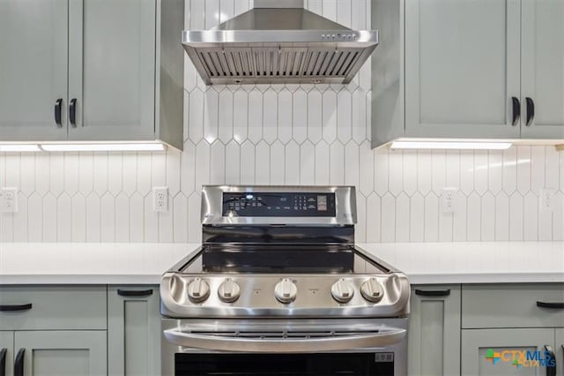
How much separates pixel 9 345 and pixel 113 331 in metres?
0.33

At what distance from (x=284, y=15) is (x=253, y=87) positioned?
38 cm

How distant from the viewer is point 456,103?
1.56 meters

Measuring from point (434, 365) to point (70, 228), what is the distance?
5.43ft

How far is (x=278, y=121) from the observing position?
1894mm

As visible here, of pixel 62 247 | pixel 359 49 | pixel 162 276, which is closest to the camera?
pixel 162 276

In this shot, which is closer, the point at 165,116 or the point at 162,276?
the point at 162,276

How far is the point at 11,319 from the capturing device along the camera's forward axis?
125cm

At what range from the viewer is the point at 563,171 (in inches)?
76.3

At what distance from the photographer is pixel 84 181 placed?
1875 mm

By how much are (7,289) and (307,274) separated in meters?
0.95

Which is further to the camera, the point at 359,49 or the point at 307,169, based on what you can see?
the point at 307,169

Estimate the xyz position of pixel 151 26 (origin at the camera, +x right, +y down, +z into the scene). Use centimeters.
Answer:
(-51, -63, 155)

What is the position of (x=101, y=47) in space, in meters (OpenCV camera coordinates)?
(-0.71, -0.55, 1.55)

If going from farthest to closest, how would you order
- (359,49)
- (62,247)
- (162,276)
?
1. (62,247)
2. (359,49)
3. (162,276)

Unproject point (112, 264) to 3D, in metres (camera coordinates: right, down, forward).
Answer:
(-0.60, 0.27, 1.39)

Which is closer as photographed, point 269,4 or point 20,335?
point 20,335

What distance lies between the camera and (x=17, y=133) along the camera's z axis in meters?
1.56

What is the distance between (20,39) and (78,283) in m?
1.01

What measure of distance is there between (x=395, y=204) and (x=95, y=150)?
143 centimetres

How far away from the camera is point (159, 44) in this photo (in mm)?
1549

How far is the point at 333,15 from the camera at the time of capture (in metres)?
1.91

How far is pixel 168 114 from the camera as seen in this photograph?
1.67 metres
